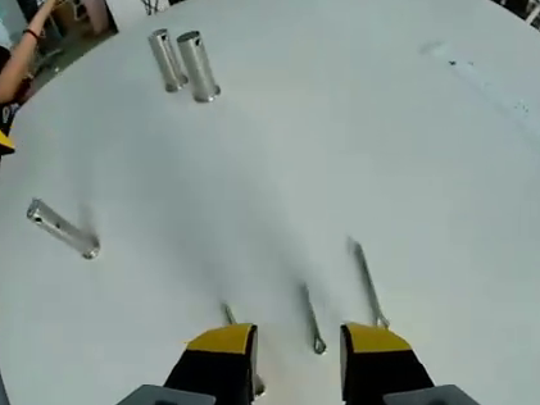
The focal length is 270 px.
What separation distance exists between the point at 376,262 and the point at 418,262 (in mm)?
26

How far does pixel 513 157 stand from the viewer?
0.523ft

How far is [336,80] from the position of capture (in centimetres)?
22.0

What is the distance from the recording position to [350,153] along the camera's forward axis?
0.178 m

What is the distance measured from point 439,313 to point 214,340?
117 mm

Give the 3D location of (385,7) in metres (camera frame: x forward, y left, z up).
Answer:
(0.315, -0.175, 0.309)

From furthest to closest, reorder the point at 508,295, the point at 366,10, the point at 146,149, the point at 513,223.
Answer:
the point at 366,10 > the point at 146,149 > the point at 513,223 > the point at 508,295

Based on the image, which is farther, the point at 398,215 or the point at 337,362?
the point at 398,215

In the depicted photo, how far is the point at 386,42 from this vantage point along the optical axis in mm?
252

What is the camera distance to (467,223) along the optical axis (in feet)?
0.462

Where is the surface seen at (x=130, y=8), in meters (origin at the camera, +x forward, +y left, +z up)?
(1.274, 0.948, 1.281)

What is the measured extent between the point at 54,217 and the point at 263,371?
0.485 ft

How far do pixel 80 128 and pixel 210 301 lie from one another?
0.827 ft

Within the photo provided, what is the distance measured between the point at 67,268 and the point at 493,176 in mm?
332

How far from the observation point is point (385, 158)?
0.566ft

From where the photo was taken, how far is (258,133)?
19.6 centimetres

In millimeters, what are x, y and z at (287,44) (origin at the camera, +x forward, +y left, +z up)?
(262, -18, 174)

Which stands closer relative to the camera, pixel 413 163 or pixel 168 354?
pixel 168 354

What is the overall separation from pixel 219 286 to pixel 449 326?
131 mm

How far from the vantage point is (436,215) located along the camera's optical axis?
147 millimetres

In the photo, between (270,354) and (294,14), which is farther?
(294,14)

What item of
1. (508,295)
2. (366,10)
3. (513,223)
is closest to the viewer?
(508,295)

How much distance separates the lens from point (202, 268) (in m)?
0.151
